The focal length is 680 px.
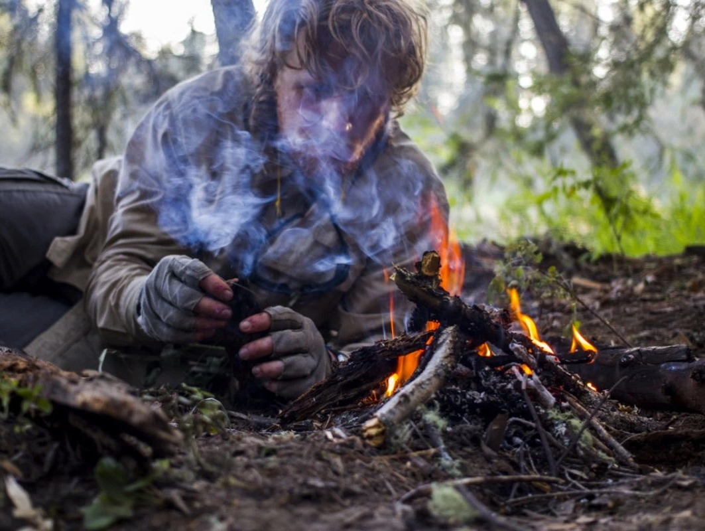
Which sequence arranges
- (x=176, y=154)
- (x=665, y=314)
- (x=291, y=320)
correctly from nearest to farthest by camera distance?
1. (x=291, y=320)
2. (x=176, y=154)
3. (x=665, y=314)

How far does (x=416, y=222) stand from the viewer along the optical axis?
334 centimetres

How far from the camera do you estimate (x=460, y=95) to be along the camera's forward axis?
17.1 m

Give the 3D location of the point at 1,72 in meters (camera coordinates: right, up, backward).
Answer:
(-2.84, 1.56, -5.46)

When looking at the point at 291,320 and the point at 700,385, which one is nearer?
the point at 700,385

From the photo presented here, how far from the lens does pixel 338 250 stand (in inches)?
127

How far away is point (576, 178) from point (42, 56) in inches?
163

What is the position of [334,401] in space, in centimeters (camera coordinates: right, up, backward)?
(-6, -47, -237)

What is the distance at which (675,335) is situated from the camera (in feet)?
11.5

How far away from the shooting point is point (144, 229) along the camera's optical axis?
326 cm

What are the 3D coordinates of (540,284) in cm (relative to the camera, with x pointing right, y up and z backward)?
(94, -9, -338)

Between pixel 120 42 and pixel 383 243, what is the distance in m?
2.79

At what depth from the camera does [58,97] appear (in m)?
5.23

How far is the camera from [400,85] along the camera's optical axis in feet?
10.4

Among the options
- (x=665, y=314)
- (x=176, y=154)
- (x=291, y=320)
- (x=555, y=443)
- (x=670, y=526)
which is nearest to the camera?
(x=670, y=526)

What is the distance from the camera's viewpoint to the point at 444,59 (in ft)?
31.6

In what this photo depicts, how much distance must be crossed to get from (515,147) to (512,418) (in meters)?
5.29

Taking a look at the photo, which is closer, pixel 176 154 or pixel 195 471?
pixel 195 471

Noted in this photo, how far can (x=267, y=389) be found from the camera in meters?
2.80

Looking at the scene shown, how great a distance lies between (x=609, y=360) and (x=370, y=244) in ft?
4.07

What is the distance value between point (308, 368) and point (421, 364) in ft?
2.12

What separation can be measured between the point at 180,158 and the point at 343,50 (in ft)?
3.09
